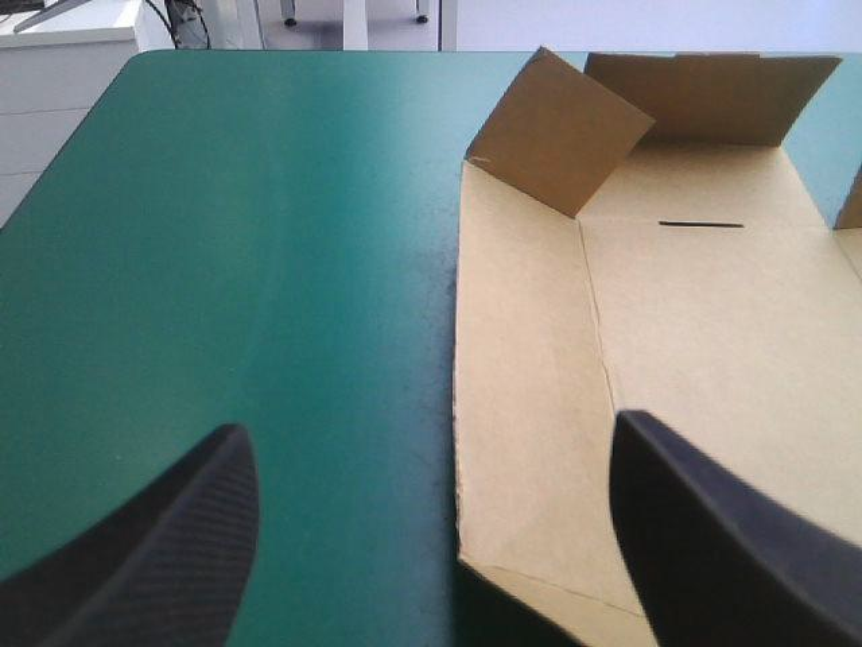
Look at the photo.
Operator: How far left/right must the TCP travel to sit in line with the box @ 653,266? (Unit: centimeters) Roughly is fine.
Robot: right: 16 cm
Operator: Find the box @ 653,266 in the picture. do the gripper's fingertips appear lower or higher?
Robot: lower
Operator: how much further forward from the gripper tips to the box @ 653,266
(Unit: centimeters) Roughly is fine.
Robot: 33 cm
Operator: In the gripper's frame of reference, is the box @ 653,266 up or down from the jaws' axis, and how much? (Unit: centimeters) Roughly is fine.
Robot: down: 7 cm
